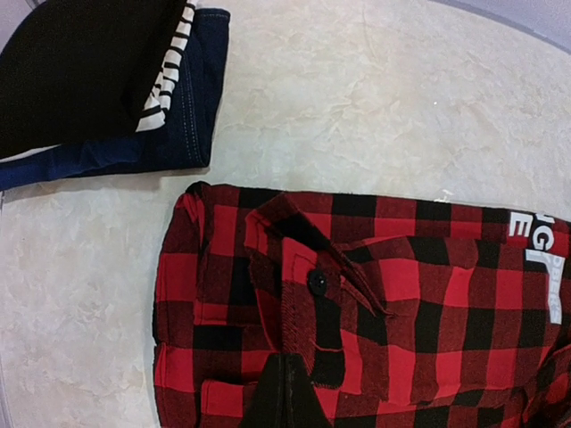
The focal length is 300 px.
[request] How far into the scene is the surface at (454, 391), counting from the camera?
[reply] roughly 214 mm
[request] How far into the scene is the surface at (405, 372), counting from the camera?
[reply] roughly 217 mm
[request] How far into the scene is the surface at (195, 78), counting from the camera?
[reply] roughly 242 mm
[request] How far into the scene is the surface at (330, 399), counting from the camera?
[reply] roughly 214 mm
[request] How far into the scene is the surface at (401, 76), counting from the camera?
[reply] roughly 303 mm
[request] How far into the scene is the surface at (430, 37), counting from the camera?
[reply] roughly 325 mm
